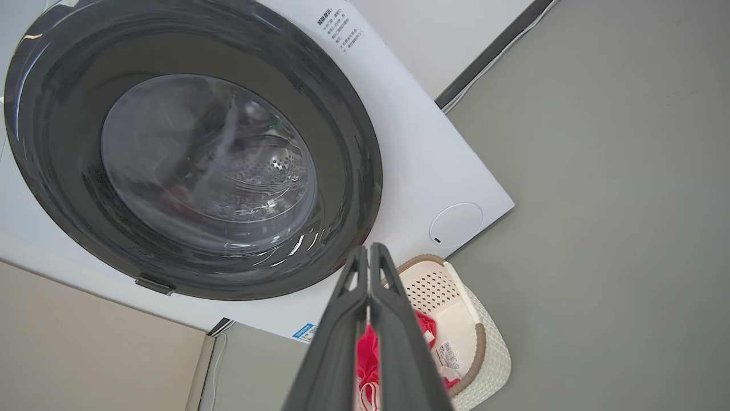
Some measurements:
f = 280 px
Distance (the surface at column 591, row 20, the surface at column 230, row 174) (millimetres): 977
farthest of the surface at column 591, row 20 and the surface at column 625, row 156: surface at column 591, row 20
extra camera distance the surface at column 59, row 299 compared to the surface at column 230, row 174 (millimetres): 747
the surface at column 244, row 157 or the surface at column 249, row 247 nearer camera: surface at column 244, row 157
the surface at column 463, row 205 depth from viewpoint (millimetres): 592
